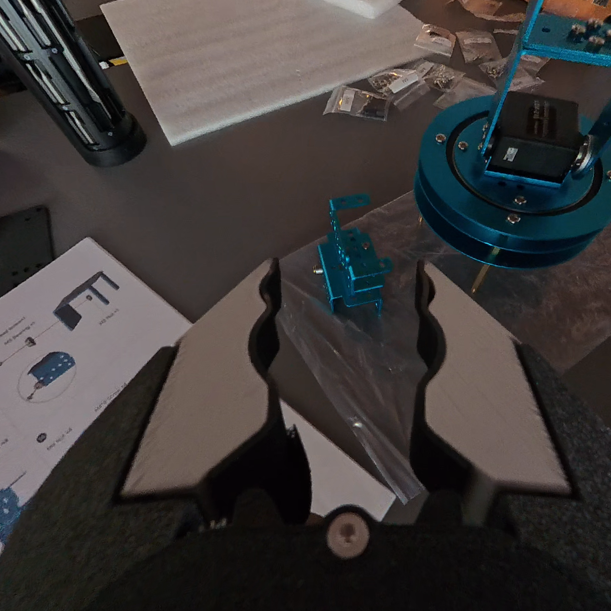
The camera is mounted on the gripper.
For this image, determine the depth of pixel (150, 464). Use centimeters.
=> Looks like 6.9 cm.
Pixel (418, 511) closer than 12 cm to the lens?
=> no
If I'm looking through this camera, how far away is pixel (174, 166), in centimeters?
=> Close to 33.6 cm.
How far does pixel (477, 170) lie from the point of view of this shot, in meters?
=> 0.199 m or so.
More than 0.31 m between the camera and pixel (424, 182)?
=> no
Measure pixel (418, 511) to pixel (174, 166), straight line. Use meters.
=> Just about 0.323 m.
